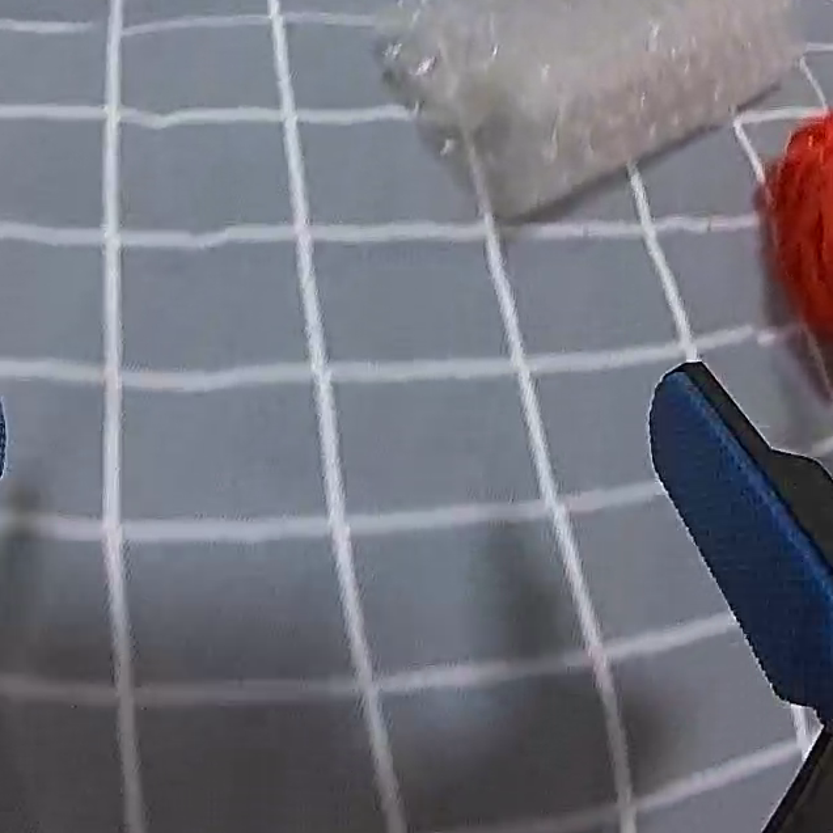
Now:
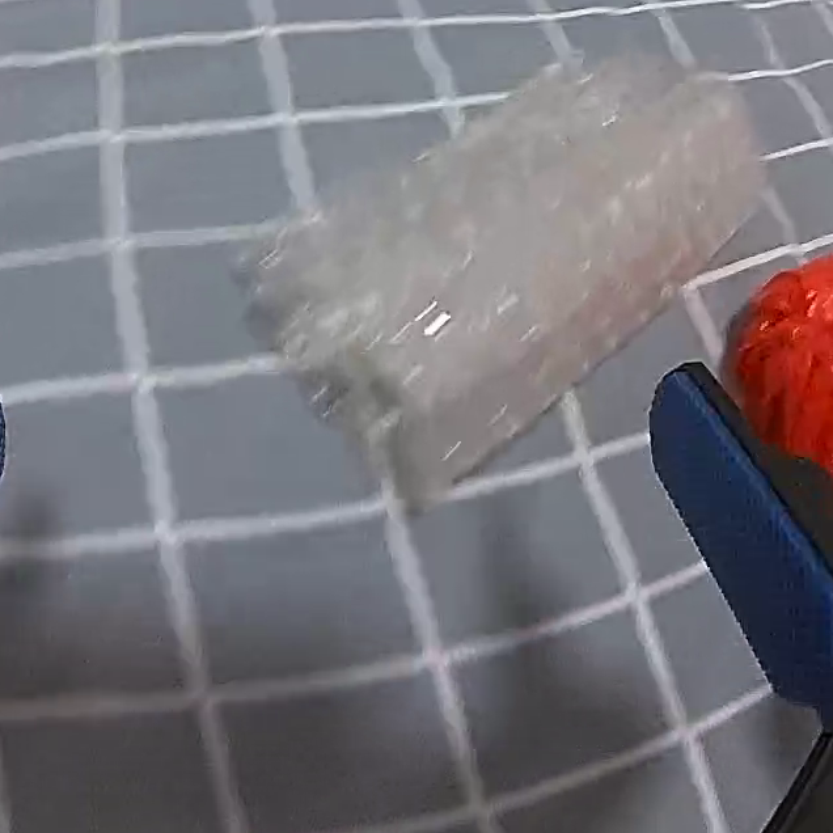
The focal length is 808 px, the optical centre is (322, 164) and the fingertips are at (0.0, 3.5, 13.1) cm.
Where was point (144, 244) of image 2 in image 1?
[293, 19]
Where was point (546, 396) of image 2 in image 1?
[623, 155]
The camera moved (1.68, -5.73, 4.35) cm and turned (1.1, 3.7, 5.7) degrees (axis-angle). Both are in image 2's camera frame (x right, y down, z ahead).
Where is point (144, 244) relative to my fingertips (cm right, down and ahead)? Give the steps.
Match in image 1: (293, 19)
Lens distortion: small
Corrected for the turn = (293, 19) rotated by (-1.1, -3.7, -5.7) degrees = (227, 40)
Disparity in y = 40 - 244 = -204 px
Pixels from centre = 40 - 164 = -124 px
Depth = (focal length * move down - pixels from centre * move ahead) / disparity = (808 * (-5.73) - (-124) * 4.35) / (-204) = (-4629.84 - (-539.4)) / (-204) = -4090.44 / (-204) = 20.1 cm
Right of the camera = (x - centre x) * depth / focal length = (144 - 322) * 20.1 / 808 = -4.4 cm
Down from the camera = (y - centre y) * depth / focal length = (244 - 164) * 20.1 / 808 = 2.0 cm
Offset = (right, down, depth) - fingertips = (-4.4, 2.0, 20.1) - (0.0, 3.5, 13.1) = (-4.4, -1.5, 7.0) cm
Would closing now pinch that exact spot? no
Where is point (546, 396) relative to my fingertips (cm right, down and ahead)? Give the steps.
Match in image 1: (623, 155)
Lens distortion: large, but it mostly cancels out here
Corrected for the turn = (623, 155) rotated by (-1.1, -3.7, -5.7) degrees = (563, 144)
Disparity in y = 144 - 396 = -252 px
Pixels from centre = 144 - 164 = -20 px
Depth = (focal length * move down - pixels from centre * move ahead) / disparity = (808 * (-5.73) - (-20) * 4.35) / (-252) = (-4629.84 - (-87)) / (-252) = -4542.84 / (-252) = 18.0 cm
Right of the camera ~ 5.3 cm
Down from the camera ~ 5.5 cm
Offset = (right, down, depth) - fingertips = (5.3, 5.5, 18.0) - (0.0, 3.5, 13.1) = (5.3, 2.0, 4.9) cm
Would closing now pinch that exact spot? no
